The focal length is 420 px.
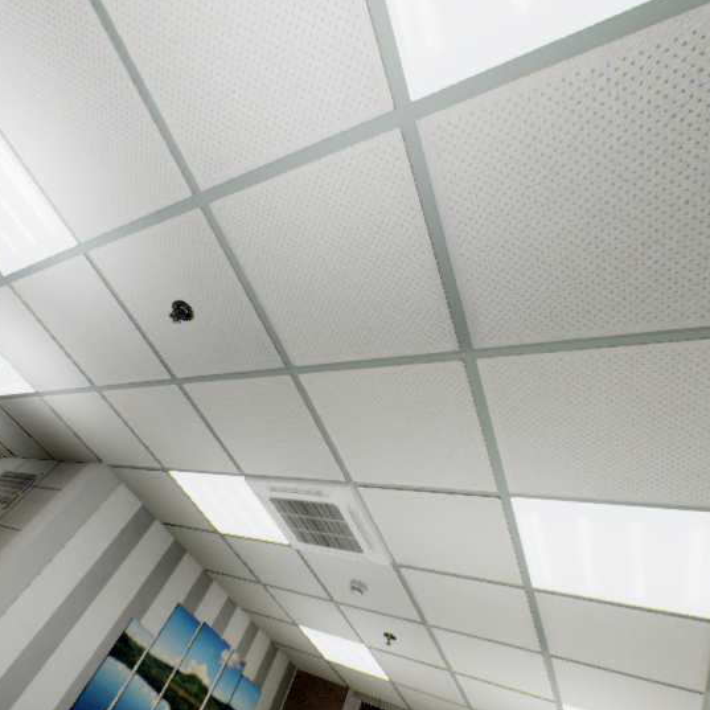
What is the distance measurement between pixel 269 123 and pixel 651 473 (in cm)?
225

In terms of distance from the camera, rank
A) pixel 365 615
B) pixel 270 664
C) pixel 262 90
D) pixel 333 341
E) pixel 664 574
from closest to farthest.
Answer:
pixel 262 90 < pixel 333 341 < pixel 664 574 < pixel 365 615 < pixel 270 664

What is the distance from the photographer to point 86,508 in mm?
4062

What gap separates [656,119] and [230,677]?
7032 millimetres

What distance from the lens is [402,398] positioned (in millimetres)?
2264

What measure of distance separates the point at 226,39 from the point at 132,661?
5.60 meters

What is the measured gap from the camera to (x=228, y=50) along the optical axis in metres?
1.54

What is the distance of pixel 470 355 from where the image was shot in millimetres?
1977

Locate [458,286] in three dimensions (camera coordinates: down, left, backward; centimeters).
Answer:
(-28, -42, -178)

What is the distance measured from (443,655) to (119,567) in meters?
3.52

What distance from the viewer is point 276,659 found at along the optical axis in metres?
6.33

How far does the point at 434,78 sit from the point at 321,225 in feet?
2.17

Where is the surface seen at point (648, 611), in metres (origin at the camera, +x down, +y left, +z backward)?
(1.58, -1.79, -2.64)

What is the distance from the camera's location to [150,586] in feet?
15.1

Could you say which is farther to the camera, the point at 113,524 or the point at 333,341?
the point at 113,524

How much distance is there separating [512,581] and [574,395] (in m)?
1.75

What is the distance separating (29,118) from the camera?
199cm

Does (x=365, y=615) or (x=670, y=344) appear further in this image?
(x=365, y=615)

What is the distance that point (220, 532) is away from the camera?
4.34 m

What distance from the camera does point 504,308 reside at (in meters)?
1.77

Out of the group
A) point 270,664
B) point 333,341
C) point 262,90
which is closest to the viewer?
point 262,90

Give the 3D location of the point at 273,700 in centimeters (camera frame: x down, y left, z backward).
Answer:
(528, 126, -616)

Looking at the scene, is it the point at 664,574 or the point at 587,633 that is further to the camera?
the point at 587,633
